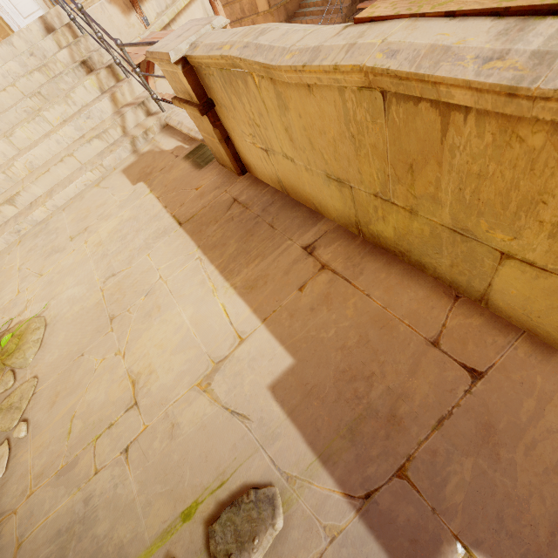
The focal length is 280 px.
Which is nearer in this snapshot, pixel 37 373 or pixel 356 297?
pixel 356 297

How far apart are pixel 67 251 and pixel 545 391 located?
444 cm

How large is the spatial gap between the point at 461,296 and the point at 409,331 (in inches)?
13.7

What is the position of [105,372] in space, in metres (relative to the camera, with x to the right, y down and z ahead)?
(-1.32, 0.72, 2.13)

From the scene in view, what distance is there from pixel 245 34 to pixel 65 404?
2.80 meters

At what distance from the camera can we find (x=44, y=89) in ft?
16.0

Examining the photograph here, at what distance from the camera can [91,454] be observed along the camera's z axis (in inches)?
70.7

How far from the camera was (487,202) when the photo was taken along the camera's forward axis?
3.34 ft

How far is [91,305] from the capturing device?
266 cm

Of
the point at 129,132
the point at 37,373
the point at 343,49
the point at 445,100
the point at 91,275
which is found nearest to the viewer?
the point at 445,100

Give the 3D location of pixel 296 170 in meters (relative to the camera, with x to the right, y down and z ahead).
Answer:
(0.13, -0.79, 2.04)

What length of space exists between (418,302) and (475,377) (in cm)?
45

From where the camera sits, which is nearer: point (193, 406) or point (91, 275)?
point (193, 406)

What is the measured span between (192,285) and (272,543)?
1706mm

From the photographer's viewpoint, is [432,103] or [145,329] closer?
[432,103]

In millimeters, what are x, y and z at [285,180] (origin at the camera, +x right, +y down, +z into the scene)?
(55, -825, 2326)

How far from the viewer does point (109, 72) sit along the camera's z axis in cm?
491

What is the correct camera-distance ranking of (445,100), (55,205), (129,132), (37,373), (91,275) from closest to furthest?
(445,100) < (37,373) < (91,275) < (55,205) < (129,132)

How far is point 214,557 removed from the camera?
1.26 m

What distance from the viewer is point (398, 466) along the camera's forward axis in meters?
1.23

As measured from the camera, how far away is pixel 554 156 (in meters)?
0.77

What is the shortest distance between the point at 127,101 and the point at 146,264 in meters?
3.93

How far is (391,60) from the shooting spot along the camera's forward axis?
3.03 feet
